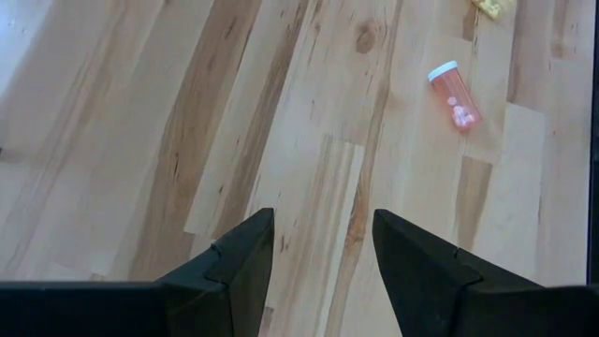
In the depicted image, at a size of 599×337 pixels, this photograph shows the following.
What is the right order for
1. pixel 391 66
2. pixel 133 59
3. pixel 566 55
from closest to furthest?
pixel 133 59, pixel 391 66, pixel 566 55

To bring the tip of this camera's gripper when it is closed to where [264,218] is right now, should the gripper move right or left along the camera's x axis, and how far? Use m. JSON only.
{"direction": "left", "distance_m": 0.022}

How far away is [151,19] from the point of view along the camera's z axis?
285mm

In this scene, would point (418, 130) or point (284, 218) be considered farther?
point (418, 130)

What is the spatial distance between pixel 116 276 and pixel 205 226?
0.080 metres

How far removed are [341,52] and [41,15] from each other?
27.8cm

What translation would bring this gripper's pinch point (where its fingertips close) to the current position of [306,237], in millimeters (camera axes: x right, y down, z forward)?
(-6, 39, 156)

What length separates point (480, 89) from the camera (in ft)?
1.022

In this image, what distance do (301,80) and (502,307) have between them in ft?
0.877

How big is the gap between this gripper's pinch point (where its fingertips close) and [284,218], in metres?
0.160

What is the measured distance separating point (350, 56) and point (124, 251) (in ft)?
0.888

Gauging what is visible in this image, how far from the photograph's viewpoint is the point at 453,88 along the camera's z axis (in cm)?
30.5

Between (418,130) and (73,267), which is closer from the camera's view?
(73,267)

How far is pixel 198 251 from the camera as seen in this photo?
0.833ft

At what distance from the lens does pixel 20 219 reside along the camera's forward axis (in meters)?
0.242

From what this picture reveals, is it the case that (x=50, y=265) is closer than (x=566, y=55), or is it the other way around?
(x=50, y=265)

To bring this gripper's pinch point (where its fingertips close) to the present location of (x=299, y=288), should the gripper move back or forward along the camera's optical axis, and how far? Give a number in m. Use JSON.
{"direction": "forward", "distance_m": 0.148}

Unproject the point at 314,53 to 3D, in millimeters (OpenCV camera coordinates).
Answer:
(12, -115, 298)

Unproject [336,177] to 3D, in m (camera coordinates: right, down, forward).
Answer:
(0.032, 0.006, 0.278)

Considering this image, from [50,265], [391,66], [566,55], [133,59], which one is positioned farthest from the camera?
[566,55]

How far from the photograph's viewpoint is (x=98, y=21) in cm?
27.9

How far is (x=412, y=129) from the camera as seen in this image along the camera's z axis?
0.968 feet

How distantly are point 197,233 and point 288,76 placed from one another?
0.166 metres

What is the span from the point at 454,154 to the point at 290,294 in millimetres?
203

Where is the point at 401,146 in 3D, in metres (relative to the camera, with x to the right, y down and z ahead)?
(0.096, -0.024, 0.290)

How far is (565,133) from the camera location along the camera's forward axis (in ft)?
1.026

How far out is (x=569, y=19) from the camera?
1.113ft
